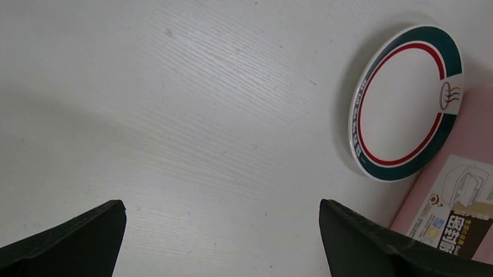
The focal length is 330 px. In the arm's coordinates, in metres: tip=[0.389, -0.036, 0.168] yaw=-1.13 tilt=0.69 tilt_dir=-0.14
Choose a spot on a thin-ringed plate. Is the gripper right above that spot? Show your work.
Thin-ringed plate: pixel (408, 97)
Where the gripper would land: (154, 139)
Offset right in the picture ≈ 0.295 m
Offset up in the picture ≈ 0.021 m
Picture right, in the arm's axes = (cos(yaw), sin(yaw)) = (cos(-1.13), sin(-1.13)) = (0.427, -0.904)
Picture up, in the arm's axes = (-sin(yaw), cos(yaw)) = (0.904, 0.427)
Move = offset right × picture right + offset up × picture up = 0.295 × (0.427, -0.904) + 0.021 × (0.904, 0.427) = (0.145, -0.258) m
New position = tip + move = (0.389, -0.036) + (0.145, -0.258) = (0.534, -0.294) m
Length of the move = √(0.145² + (-0.258)²) = 0.296 m
Lined up (within 0.02 m)? 0.296 ≥ 0.02, so no
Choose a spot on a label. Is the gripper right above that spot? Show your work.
Label: pixel (456, 216)
Where the gripper would land: (154, 139)
Offset right in the picture ≈ 0.325 m
Offset up in the picture ≈ -0.109 m
Picture right, in the arm's axes = (cos(yaw), sin(yaw)) = (cos(-1.13), sin(-1.13)) = (0.427, -0.904)
Picture up, in the arm's axes = (-sin(yaw), cos(yaw)) = (0.904, 0.427)
Move = offset right × picture right + offset up × picture up = 0.325 × (0.427, -0.904) + (-0.109) × (0.904, 0.427) = (0.040, -0.340) m
New position = tip + move = (0.389, -0.036) + (0.040, -0.340) = (0.429, -0.376) m
Length of the move = √(0.040² + (-0.340)²) = 0.342 m
Lined up (within 0.02 m)? 0.342 ≥ 0.02, so no
